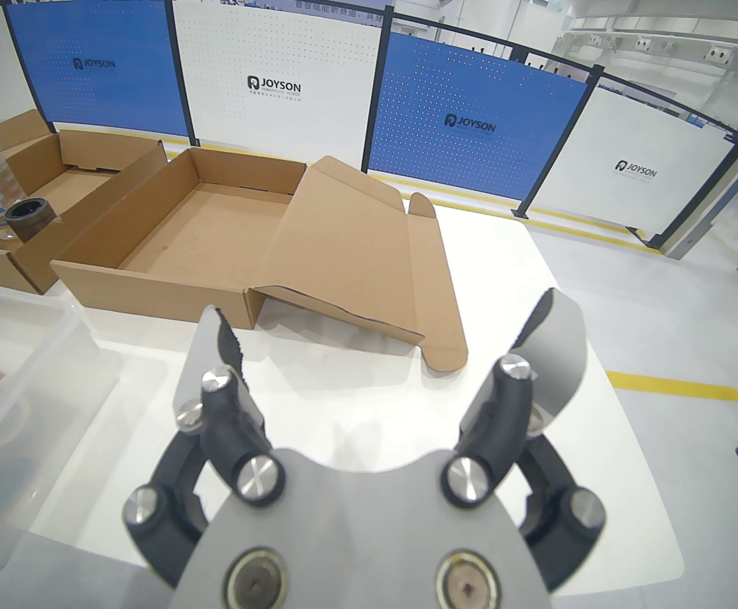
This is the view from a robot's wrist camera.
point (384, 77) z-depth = 189 cm.
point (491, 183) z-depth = 232 cm.
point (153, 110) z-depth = 214 cm.
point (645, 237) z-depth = 247 cm.
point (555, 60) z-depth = 179 cm.
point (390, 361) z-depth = 32 cm.
